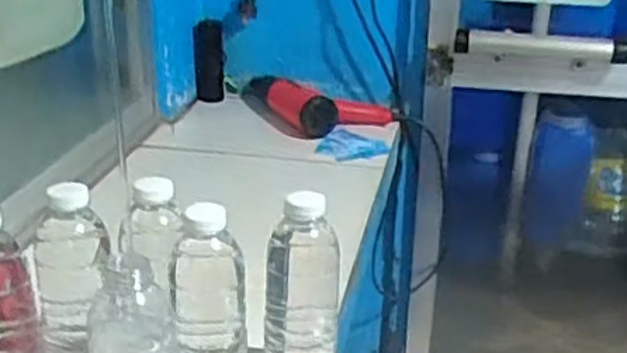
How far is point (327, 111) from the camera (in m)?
1.501
